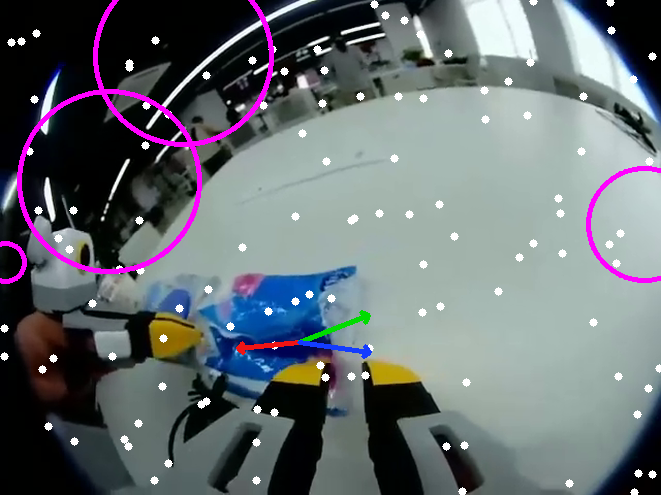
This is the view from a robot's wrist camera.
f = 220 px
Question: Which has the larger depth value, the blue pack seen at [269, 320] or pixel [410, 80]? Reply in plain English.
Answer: Pixel [410, 80] is farther.

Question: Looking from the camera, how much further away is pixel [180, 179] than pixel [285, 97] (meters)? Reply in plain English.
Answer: Just about 1.324 m.

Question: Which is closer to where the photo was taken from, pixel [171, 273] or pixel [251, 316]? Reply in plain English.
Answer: That's pixel [251, 316].

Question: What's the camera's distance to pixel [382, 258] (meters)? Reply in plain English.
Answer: Pixel [382, 258] sits about 0.176 m away.

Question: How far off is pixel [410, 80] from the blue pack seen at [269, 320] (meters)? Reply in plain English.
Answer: Best guess: 3.113 m.

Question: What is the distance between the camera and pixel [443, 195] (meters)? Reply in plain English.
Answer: Roughly 0.197 m.

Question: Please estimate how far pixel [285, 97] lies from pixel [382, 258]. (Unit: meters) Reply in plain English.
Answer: Estimated: 2.555 m.

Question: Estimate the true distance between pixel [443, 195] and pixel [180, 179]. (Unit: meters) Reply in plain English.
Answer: The distance is about 4.630 m.

